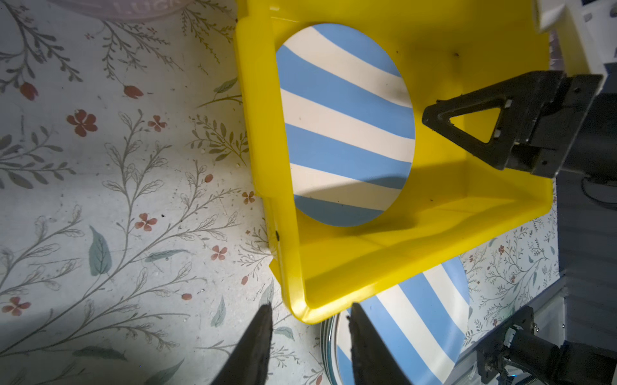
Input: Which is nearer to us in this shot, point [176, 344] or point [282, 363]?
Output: Pretty sure it's point [176, 344].
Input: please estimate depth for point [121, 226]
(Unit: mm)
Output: I'd estimate 169 millimetres.
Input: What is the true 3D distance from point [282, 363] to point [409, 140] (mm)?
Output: Around 282 millimetres, point to point.
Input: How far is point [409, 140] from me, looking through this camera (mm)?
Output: Looks like 272 millimetres.
